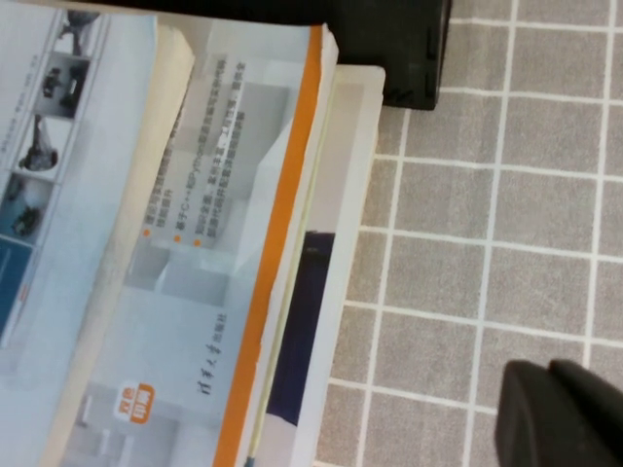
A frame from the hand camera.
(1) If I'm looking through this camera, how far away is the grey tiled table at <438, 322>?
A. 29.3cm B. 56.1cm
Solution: A
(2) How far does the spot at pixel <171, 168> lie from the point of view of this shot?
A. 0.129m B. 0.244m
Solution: B
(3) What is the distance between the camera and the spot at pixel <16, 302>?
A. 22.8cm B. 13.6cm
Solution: A
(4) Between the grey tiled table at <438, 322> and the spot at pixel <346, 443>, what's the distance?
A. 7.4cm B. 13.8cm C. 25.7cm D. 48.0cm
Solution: A
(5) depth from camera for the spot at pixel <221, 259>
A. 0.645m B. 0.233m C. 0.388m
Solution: B
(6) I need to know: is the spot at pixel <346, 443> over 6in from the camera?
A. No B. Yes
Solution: B
